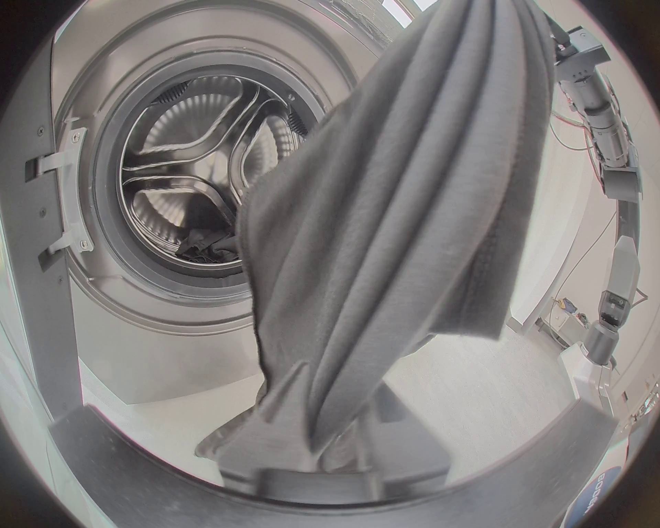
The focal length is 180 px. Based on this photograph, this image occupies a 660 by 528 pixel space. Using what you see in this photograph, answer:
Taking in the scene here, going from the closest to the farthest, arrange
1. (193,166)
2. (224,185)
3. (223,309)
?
1. (223,309)
2. (193,166)
3. (224,185)

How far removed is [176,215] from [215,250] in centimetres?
21.5

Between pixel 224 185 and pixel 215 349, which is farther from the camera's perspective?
pixel 224 185

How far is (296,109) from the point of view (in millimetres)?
188

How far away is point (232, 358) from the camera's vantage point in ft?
1.05

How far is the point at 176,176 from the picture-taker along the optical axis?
30.8cm

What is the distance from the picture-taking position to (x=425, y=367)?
0.59 m

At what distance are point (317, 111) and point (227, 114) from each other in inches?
12.01

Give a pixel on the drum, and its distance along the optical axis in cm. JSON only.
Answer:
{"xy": [193, 186], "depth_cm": 34.5}

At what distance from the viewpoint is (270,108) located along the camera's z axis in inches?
14.34

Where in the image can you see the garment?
(399,227)

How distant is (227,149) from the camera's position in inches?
13.61

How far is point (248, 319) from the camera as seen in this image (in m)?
0.30

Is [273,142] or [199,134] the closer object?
[199,134]

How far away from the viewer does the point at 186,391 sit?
0.28m

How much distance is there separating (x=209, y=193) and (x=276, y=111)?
28.2cm

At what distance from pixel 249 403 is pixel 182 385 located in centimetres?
16.1

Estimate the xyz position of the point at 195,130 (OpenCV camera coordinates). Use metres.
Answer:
(-0.306, -0.303, 0.286)

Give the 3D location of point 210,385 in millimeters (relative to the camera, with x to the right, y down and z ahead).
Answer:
(-279, 288, 322)
